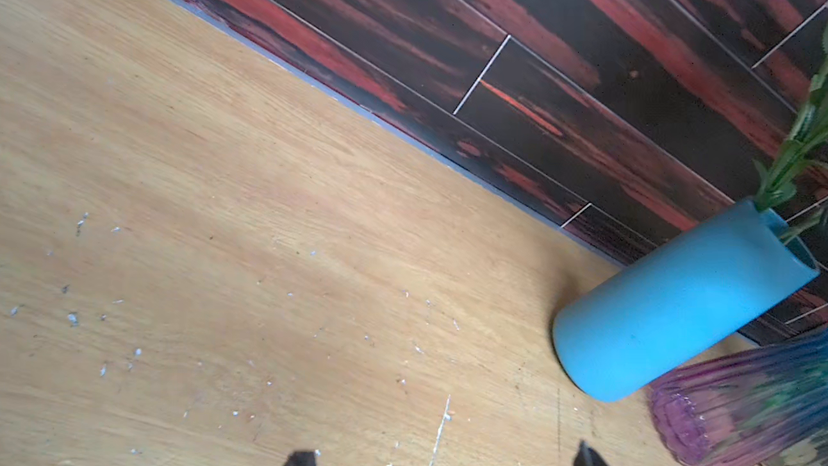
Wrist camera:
1. How long would the blue vase at (x=678, y=302) be if I held it up to a ruler?
approximately 20.0 cm
